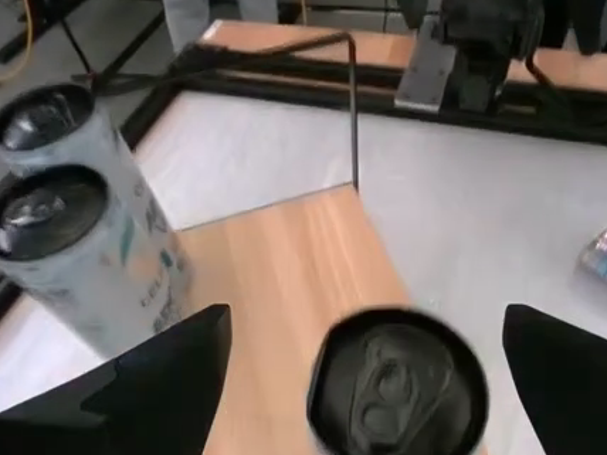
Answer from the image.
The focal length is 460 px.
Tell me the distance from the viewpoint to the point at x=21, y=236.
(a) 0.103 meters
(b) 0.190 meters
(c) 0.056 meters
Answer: b
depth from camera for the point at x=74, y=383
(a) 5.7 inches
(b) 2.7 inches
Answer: b
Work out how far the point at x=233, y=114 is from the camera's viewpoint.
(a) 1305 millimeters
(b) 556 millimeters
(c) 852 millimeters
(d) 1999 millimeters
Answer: b
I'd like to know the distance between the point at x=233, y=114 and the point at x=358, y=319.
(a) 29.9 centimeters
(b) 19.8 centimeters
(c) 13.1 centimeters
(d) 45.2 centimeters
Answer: d
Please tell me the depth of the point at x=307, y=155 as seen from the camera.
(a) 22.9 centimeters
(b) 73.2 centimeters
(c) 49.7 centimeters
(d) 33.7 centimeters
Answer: c
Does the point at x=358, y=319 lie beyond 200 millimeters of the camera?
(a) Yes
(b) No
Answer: b
